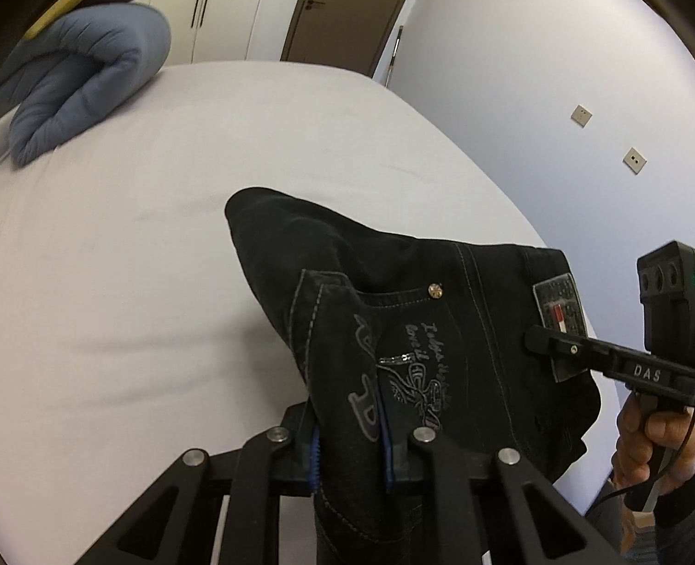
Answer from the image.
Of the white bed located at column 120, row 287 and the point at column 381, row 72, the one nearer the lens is the white bed located at column 120, row 287.
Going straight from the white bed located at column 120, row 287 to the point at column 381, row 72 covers 118.6 inches.
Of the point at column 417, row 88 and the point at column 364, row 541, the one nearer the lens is the point at column 364, row 541.
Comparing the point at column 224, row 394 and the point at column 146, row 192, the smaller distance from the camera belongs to the point at column 224, row 394.
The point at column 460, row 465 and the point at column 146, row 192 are 16.4 inches apart.
